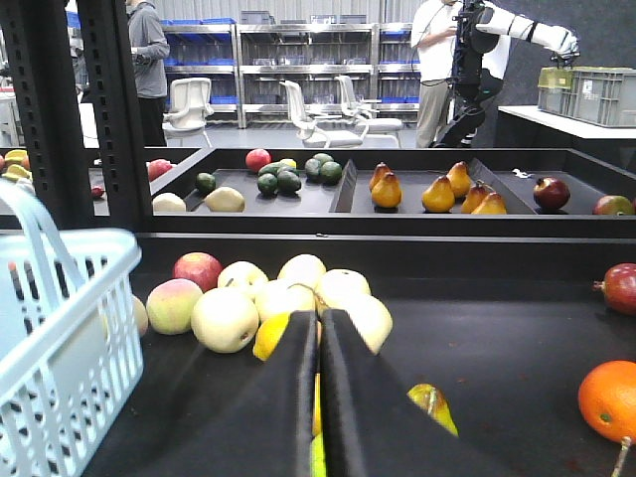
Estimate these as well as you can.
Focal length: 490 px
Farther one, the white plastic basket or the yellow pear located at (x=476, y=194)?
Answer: yellow pear
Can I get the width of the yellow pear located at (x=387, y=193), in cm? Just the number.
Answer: 7
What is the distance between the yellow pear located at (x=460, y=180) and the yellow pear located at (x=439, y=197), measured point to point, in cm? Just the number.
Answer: 14
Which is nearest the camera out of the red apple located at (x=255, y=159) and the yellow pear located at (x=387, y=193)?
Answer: yellow pear
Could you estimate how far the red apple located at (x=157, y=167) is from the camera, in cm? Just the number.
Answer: 142
